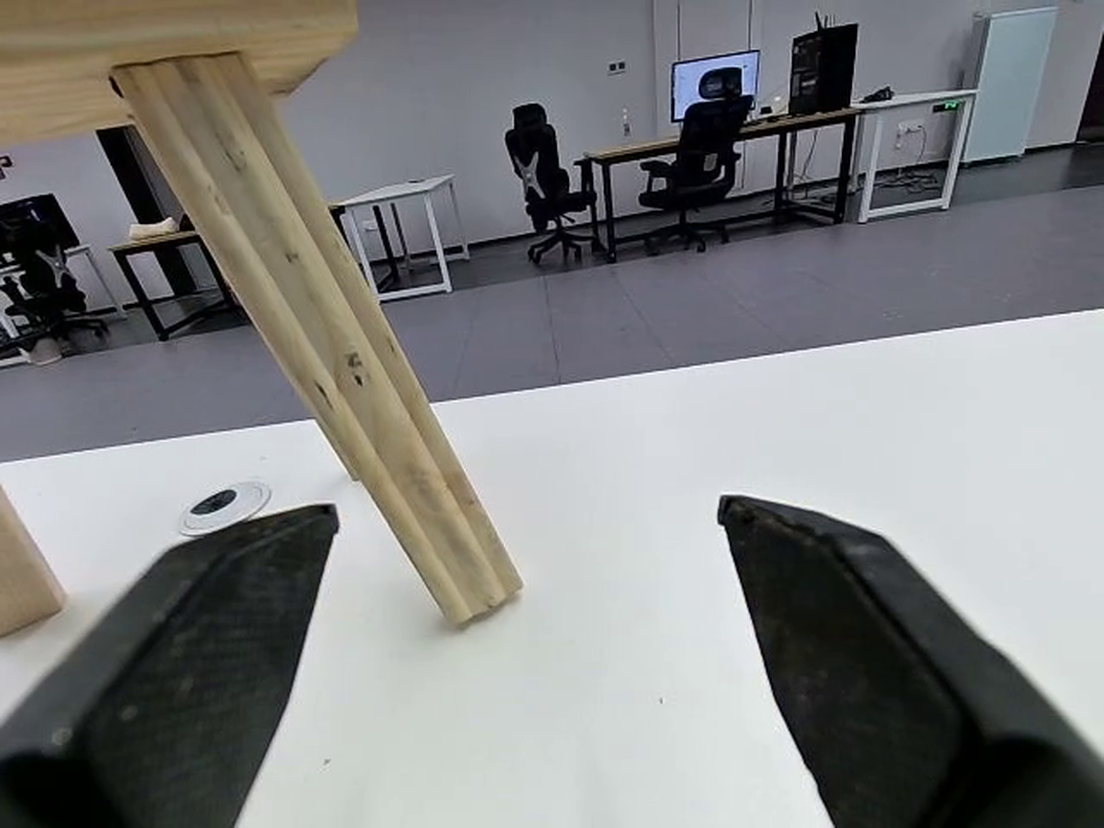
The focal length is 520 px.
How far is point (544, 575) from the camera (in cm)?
23.1
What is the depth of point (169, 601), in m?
0.060
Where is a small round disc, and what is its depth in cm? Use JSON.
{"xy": [238, 501], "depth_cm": 33.4}
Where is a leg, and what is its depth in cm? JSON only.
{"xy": [209, 121], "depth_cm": 14.8}
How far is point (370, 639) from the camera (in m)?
0.221
